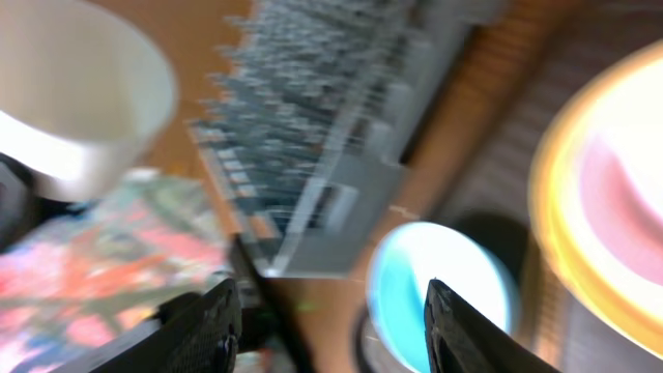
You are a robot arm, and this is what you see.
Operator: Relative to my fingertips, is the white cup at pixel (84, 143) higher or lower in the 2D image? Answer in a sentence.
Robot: In the 2D image, the white cup at pixel (84, 143) appears higher than the fingertips.
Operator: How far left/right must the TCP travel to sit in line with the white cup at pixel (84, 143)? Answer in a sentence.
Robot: The side offset from the fingertips to the white cup at pixel (84, 143) works out to 158 mm to the left.
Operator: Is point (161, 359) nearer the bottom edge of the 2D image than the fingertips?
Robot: Yes.
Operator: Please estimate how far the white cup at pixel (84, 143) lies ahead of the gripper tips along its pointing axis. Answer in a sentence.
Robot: The approach-axis offset between the TCP and the white cup at pixel (84, 143) is 133 mm.
